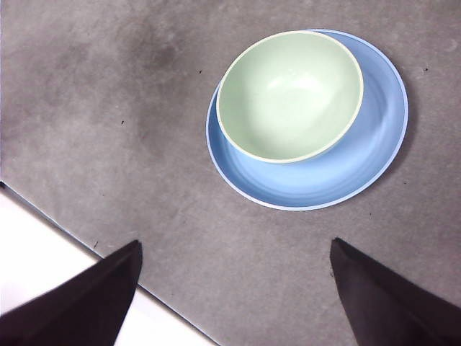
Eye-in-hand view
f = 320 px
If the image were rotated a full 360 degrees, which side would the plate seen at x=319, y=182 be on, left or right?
right
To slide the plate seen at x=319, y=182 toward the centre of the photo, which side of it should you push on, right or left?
right
